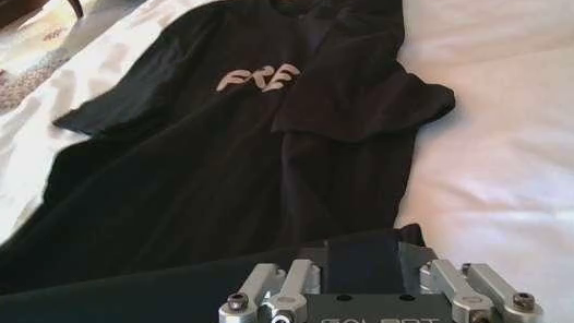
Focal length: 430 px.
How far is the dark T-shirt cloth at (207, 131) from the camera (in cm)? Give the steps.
Physical span ≈ 38.7 cm
Edges: (56, 159), (448, 89)
Apparent span = √((448 − 56)² + (159 − 89)²) = 398 px
Distance = focal length × physical span / apparent span = 430 × 38.7 / 398 = 41.8 cm
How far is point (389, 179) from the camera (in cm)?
34.8
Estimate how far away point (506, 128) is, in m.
0.351
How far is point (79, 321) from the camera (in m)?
0.282
